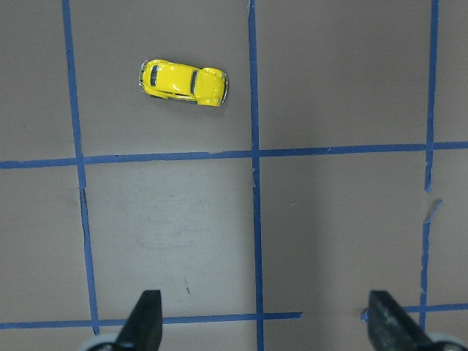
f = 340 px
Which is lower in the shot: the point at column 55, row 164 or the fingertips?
The fingertips.

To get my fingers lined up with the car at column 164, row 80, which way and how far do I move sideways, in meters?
Left 0.104 m.

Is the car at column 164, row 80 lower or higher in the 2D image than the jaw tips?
Higher.

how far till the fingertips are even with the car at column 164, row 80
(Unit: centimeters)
29.2 cm.

